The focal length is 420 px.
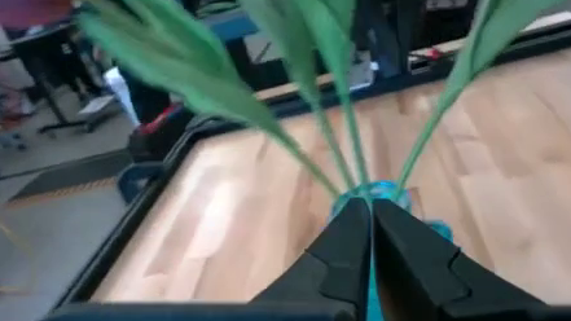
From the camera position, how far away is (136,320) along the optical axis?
1.45 inches

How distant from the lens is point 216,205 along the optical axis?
0.55m

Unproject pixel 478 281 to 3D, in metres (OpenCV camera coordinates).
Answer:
(0.030, 0.019, 0.062)

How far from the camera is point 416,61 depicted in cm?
70.0

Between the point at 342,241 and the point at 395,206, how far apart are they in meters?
0.03

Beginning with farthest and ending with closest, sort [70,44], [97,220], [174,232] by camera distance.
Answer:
[70,44] > [97,220] > [174,232]

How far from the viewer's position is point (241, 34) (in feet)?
3.40

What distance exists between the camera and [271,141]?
66.7 centimetres

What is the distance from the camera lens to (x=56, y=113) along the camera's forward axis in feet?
14.54

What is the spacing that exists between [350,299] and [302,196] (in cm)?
44.6

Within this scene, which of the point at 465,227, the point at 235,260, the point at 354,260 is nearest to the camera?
the point at 354,260

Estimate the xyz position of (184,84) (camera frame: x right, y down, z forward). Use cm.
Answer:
(-4.0, -3.1, 17.4)

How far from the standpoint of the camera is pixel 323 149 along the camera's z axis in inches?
23.24

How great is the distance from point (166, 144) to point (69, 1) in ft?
7.80

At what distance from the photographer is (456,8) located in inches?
16.43

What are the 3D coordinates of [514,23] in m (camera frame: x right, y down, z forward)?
(0.100, -0.060, 0.170)

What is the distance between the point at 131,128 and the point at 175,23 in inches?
154.21

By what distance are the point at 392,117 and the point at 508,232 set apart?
11.38 inches

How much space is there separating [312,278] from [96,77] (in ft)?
16.37

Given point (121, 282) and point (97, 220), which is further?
point (97, 220)

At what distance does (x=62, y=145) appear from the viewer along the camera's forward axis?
4035 millimetres

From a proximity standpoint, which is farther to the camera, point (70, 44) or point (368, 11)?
point (70, 44)

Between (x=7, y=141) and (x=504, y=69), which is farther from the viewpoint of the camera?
(x=7, y=141)
